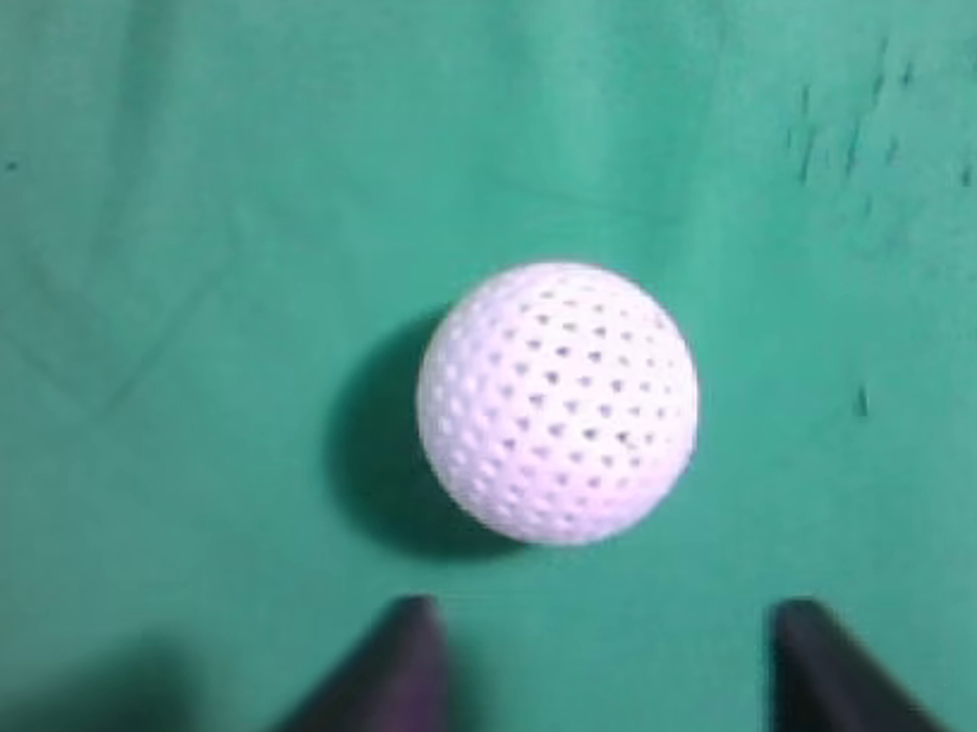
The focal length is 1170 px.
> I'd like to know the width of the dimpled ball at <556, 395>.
It measures about 4 cm.
